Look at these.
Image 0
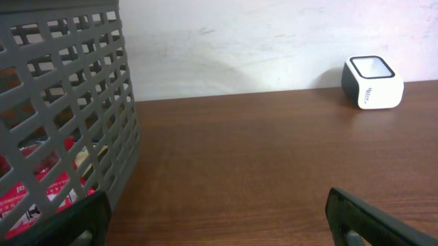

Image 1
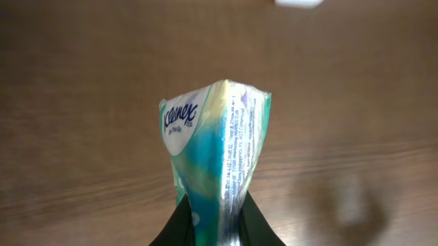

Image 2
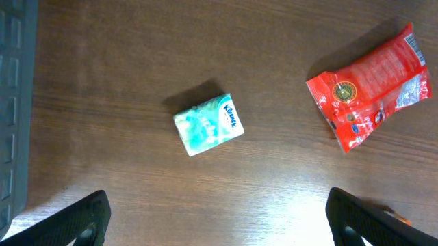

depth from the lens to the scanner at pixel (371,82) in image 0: 467mm
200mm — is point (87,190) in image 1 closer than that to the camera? no
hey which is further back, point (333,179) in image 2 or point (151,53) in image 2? point (333,179) in image 2
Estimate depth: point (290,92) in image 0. 603mm
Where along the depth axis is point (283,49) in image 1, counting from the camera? 343mm
